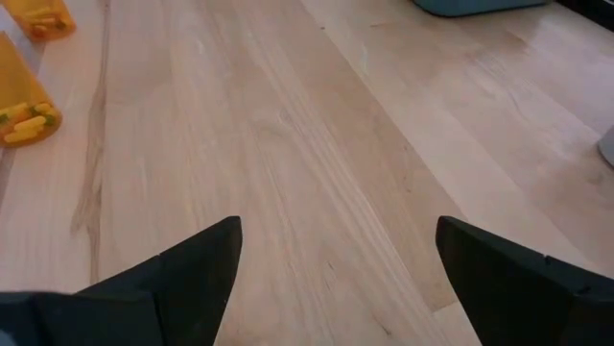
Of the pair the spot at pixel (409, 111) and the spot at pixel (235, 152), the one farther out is the spot at pixel (409, 111).
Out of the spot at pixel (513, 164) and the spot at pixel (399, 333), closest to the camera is the spot at pixel (399, 333).
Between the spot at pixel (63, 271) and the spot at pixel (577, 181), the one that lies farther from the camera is the spot at pixel (577, 181).
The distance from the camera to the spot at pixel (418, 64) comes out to 10.5 in.
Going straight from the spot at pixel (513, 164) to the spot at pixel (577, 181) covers 1.5 in.
